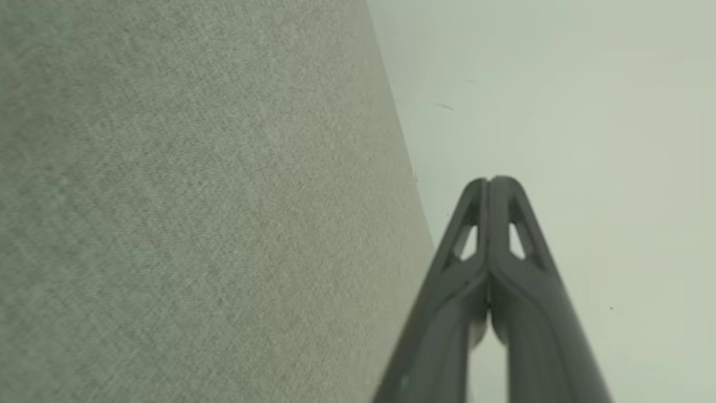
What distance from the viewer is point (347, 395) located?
0.332 meters

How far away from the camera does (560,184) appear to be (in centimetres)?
60.8

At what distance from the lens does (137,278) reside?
0.186m

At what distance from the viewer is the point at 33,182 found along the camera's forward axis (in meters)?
0.156

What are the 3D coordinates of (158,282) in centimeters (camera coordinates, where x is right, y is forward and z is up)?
(-6.5, 19.4, -2.7)

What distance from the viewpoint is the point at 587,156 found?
57.6 centimetres

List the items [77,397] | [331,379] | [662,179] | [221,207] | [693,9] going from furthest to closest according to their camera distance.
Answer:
[662,179], [693,9], [331,379], [221,207], [77,397]

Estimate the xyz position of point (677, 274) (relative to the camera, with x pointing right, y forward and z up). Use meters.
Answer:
(0.417, 0.602, -0.099)

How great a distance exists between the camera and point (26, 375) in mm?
153

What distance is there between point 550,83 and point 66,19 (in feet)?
1.590

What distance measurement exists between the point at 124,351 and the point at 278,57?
0.163m

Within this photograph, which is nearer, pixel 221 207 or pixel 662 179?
pixel 221 207

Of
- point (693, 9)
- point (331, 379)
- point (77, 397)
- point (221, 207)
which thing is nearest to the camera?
point (77, 397)

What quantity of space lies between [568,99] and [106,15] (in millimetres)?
486

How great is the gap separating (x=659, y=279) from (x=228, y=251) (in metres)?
0.600

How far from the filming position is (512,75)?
0.547 metres

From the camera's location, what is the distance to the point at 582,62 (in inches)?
20.33

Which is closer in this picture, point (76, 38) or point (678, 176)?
point (76, 38)

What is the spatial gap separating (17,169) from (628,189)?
1.966 feet

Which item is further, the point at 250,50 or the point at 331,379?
the point at 331,379

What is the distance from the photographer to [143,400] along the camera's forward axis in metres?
0.186

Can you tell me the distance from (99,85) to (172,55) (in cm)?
3.7

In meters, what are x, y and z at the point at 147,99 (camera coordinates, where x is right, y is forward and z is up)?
(-0.070, 0.193, 0.035)
